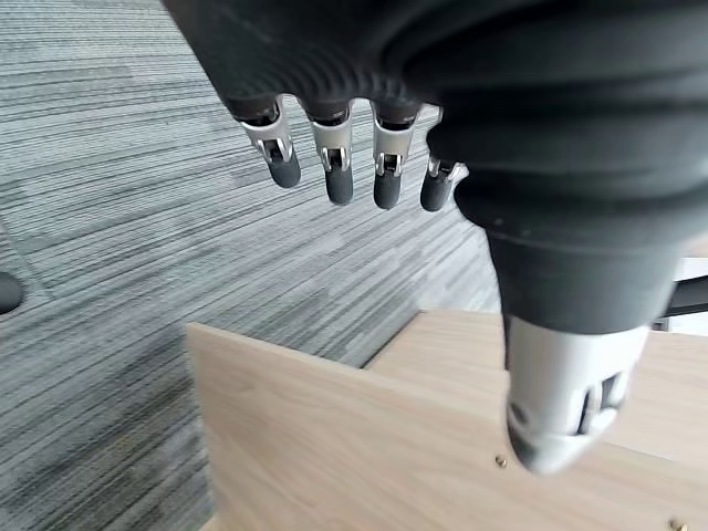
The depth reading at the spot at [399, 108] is 120 mm.
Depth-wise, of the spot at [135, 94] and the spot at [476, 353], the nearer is the spot at [135, 94].
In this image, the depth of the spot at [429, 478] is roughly 279 mm.
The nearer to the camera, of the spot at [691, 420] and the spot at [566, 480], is the spot at [566, 480].
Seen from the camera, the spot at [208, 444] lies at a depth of 595 mm.
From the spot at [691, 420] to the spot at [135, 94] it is 1076 mm.
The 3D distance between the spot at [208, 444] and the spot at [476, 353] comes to 639 mm.
